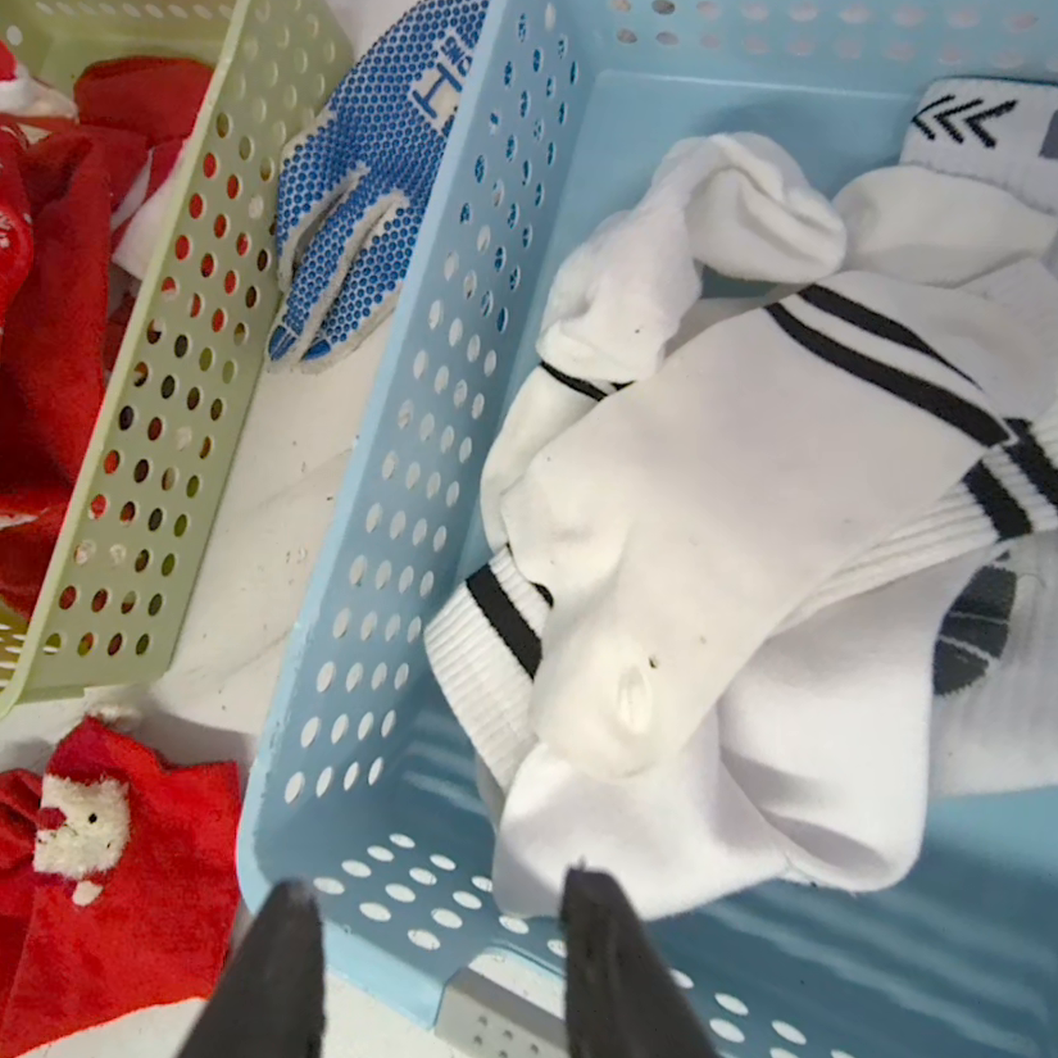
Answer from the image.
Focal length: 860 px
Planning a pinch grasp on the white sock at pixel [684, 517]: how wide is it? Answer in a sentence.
The real width of the white sock at pixel [684, 517] is roughly 70 millimeters.
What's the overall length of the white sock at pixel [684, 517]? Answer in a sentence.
Measured along its longest side, the white sock at pixel [684, 517] is about 154 millimeters.
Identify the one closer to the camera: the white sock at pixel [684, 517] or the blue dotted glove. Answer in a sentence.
Checking the white sock at pixel [684, 517] against the blue dotted glove, the one with less depth is the white sock.
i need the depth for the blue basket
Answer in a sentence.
The distance between the lens and the blue basket is 228 millimeters.
